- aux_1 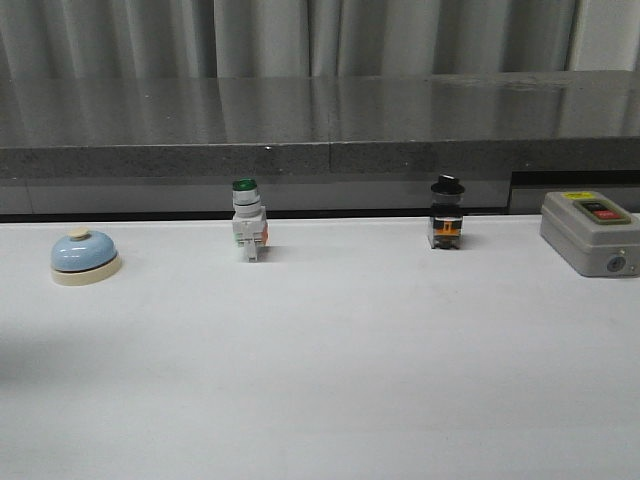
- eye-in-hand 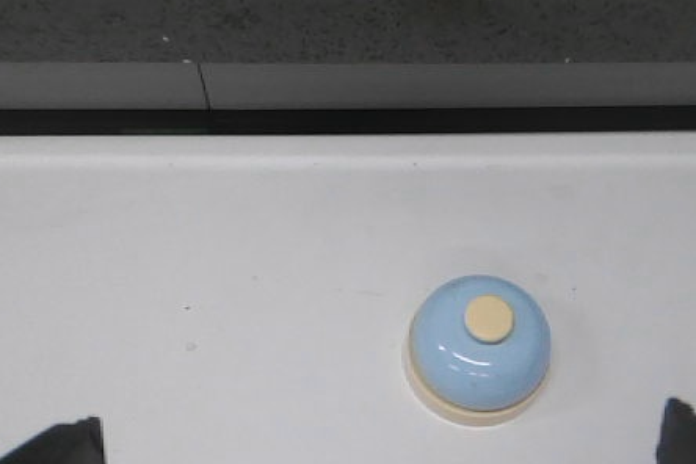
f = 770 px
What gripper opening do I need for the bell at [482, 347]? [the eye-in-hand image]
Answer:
6.0 cm.
